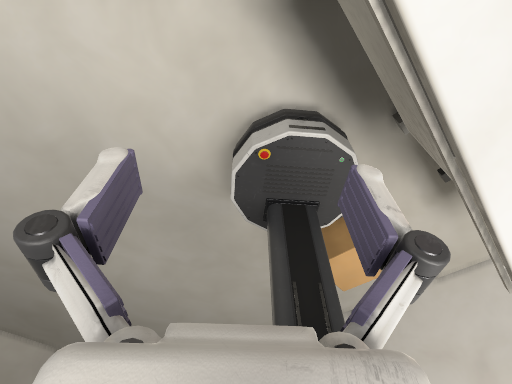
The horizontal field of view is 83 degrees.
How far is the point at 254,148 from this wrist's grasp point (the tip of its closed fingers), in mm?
970

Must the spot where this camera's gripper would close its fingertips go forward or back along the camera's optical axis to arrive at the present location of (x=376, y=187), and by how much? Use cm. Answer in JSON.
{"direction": "back", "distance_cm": 1.9}

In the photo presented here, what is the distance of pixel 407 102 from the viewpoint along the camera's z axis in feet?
2.749

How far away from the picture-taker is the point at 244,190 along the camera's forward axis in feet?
4.010

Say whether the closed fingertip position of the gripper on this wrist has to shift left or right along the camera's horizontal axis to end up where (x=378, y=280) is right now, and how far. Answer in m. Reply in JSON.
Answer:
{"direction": "right", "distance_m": 0.042}

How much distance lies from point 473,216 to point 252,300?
1948 millimetres

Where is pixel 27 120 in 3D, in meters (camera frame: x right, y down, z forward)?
(-1.018, -0.319, 1.279)

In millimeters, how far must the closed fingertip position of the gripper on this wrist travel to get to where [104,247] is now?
65

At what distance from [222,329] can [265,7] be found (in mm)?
1176

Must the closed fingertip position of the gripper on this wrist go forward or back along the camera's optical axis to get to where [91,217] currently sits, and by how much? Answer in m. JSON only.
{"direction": "back", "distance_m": 0.043}

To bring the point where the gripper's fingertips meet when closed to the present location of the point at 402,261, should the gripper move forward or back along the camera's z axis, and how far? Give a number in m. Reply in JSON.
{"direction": "back", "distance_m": 0.046}

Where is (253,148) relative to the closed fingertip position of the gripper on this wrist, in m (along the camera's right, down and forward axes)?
(-0.004, -0.159, 0.957)

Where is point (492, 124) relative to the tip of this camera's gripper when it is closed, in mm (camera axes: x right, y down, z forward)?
(322, -83, 248)

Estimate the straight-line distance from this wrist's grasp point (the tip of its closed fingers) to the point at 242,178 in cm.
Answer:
104.8

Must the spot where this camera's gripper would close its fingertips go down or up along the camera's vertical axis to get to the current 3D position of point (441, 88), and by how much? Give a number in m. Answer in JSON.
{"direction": "up", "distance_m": 0.120}

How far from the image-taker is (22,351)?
2.580m

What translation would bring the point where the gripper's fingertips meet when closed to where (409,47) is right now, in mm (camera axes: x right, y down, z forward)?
(189, -165, 206)

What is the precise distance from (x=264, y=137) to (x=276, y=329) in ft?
3.483

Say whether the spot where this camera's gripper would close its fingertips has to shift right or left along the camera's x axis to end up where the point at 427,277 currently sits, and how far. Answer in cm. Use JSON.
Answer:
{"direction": "right", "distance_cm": 6.2}

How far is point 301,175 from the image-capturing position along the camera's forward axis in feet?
3.857
